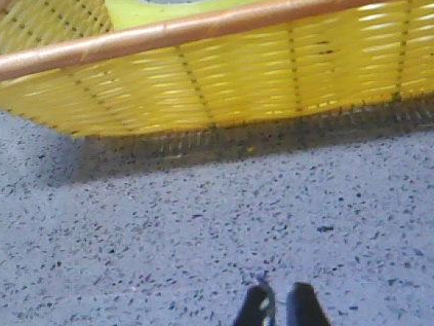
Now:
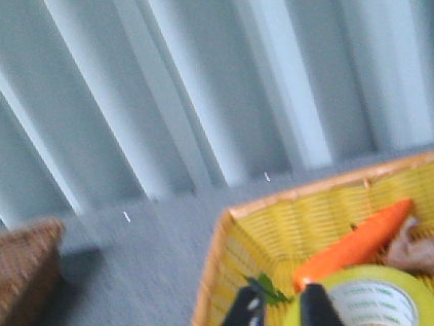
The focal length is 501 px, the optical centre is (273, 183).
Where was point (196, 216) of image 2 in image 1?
out of view
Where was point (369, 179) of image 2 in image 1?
out of view
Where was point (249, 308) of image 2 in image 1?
on the gripper
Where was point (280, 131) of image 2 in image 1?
out of view
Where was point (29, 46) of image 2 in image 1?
out of view
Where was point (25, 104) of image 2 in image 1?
out of view
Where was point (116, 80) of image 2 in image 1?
out of view
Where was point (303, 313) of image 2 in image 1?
on the gripper
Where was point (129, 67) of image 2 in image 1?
out of view
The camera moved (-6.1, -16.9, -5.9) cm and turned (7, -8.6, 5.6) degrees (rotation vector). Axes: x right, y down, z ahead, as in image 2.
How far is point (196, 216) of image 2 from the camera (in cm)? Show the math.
Same point in image 1: out of view, so can't triangulate
Depth ≈ 66.4 cm
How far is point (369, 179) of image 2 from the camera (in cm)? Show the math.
Same point in image 1: out of view, so can't triangulate
Depth ≈ 48.1 cm
